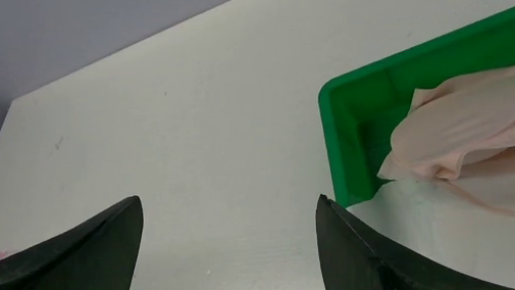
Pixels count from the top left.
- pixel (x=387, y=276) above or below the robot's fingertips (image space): Below
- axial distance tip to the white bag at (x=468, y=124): 0.131 metres
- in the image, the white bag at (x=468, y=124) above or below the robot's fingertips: Above
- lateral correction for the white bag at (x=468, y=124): Right
